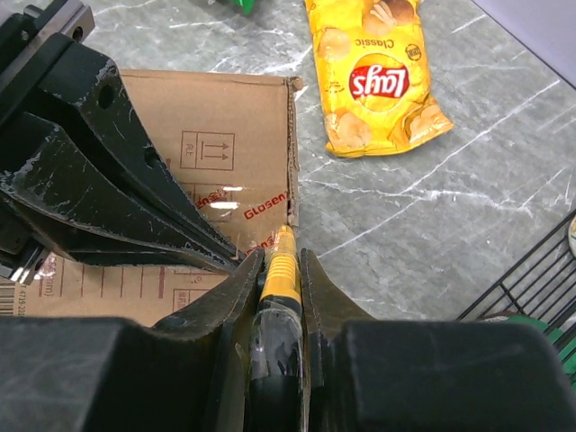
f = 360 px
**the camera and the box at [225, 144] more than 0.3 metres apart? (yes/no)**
No

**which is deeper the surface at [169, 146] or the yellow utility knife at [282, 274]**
Farther: the surface at [169, 146]

